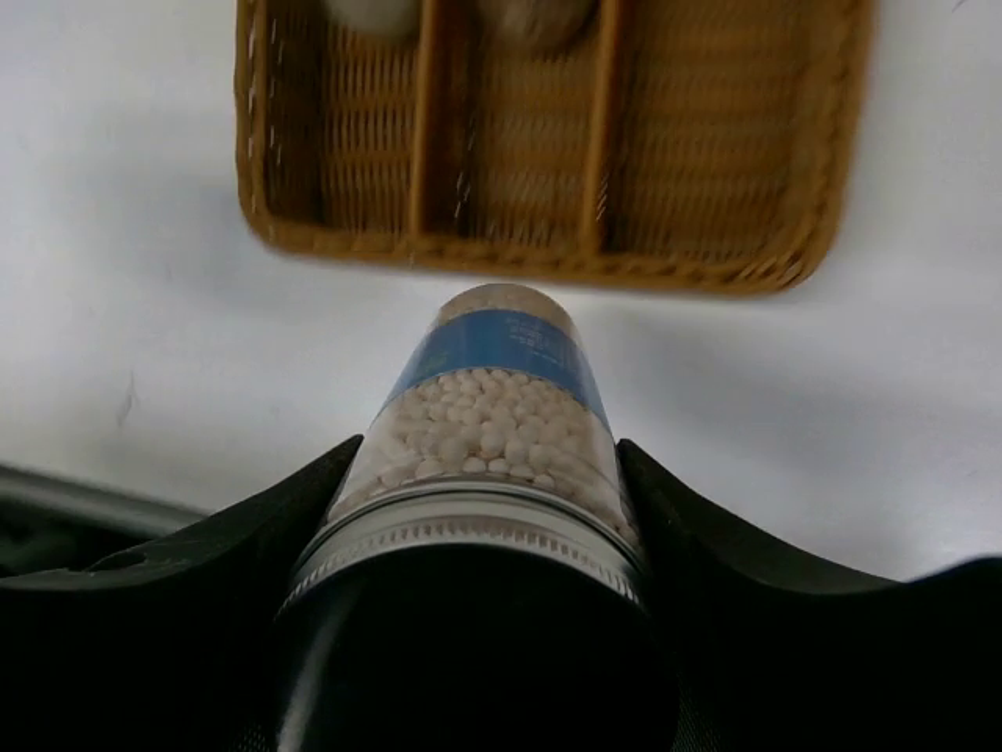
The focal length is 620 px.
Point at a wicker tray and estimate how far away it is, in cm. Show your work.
Position in the image: (663, 155)
Edge pixels: (237, 147), (850, 147)
Span in pixels = 850 - 237 = 613 px
True span ~ 29.1 cm
Distance = focal length * true span / span in pixels = 620 * 29.1 / 613 = 29.4 cm
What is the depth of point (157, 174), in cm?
40.4
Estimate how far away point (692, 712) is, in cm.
8.2
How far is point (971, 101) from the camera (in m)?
0.285
